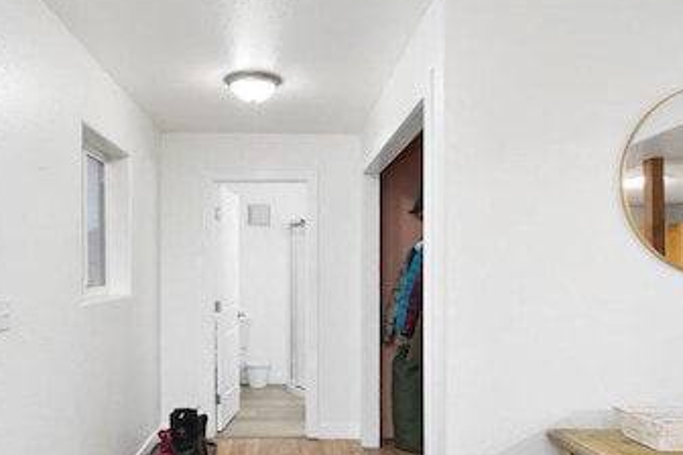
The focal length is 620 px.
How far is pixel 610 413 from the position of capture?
223 cm

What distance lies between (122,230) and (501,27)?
245cm

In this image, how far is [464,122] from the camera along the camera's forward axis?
2.26 m

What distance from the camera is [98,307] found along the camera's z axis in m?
2.96

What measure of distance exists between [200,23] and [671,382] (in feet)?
7.38

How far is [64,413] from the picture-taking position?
2429 mm

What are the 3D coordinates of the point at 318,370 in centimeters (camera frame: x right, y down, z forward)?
(-19, 109, 460)

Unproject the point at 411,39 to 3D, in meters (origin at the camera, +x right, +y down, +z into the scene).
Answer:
(0.29, -0.81, 2.80)

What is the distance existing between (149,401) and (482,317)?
109 inches

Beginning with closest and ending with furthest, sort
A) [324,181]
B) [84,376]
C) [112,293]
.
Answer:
1. [84,376]
2. [112,293]
3. [324,181]

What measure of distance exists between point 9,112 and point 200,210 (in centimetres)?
256

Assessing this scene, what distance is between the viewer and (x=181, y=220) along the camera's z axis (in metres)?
4.56

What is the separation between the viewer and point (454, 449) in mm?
2169

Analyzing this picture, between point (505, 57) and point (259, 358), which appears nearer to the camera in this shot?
point (505, 57)

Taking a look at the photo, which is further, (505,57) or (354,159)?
(354,159)

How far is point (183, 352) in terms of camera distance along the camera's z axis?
4505mm

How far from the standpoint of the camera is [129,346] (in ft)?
11.6

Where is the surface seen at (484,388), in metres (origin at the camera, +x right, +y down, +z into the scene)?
(0.50, 0.58, 2.20)

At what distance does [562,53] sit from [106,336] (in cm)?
244

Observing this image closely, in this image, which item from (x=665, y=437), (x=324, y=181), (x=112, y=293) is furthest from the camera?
(x=324, y=181)

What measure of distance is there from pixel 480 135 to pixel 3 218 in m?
1.65

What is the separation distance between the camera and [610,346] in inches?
88.9

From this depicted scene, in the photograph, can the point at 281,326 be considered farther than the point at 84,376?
Yes
